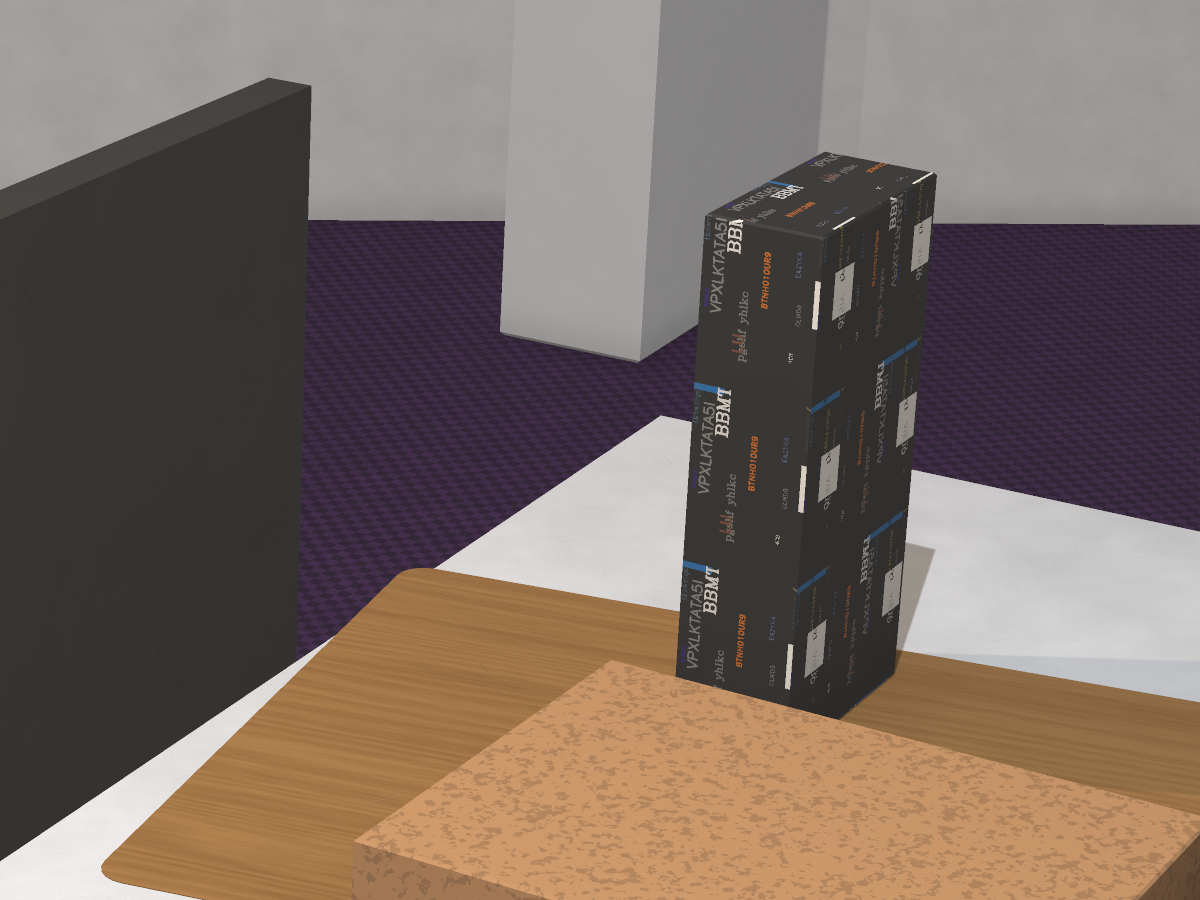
For this image, determine the depth of the spot at pixel (902, 756).
1) 0.12m
2) 1.12m
3) 0.26m
4) 0.54m
2)
Looking at this photo, what's the depth of the box @ (805, 433)?
1) 1.70m
2) 1.19m
2)
The spot at pixel (1030, 158) is how far from the camera?
1) 1.99m
2) 4.26m
3) 0.44m
4) 0.93m
2)
If you measured from the camera, would the spot at pixel (895, 861) or the spot at pixel (440, 743) be closer?
1) the spot at pixel (440, 743)
2) the spot at pixel (895, 861)
2)
The spot at pixel (808, 379) and the spot at pixel (374, 489): which is further from the camera?
1) the spot at pixel (374, 489)
2) the spot at pixel (808, 379)
1)
Between the spot at pixel (932, 310) and the box @ (805, 433), how far is it?
1) 2.81m
2) 1.59m
1)
